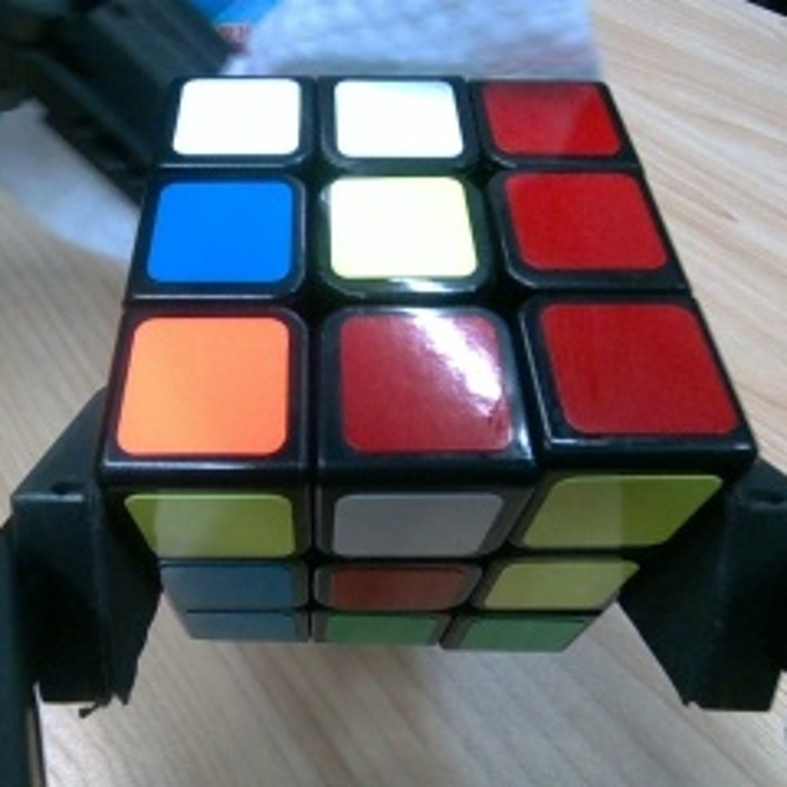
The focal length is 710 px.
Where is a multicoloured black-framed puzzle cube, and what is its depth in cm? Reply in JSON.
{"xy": [427, 424], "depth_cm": 5.5}
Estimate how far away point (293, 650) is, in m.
0.147
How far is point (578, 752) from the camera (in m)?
0.136
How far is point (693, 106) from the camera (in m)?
0.309
